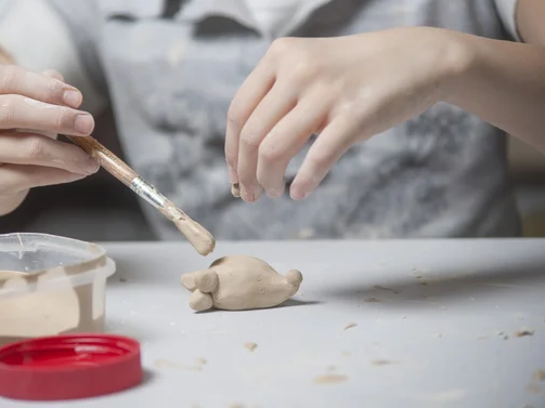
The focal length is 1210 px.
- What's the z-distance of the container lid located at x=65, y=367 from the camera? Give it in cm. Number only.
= 56.2
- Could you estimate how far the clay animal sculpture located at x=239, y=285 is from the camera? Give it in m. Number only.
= 0.673
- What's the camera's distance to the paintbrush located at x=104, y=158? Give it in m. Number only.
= 0.719
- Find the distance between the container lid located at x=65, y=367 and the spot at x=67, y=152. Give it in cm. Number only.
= 19.3
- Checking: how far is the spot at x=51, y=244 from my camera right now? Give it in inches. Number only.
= 26.5
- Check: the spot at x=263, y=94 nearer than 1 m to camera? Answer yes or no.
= Yes.
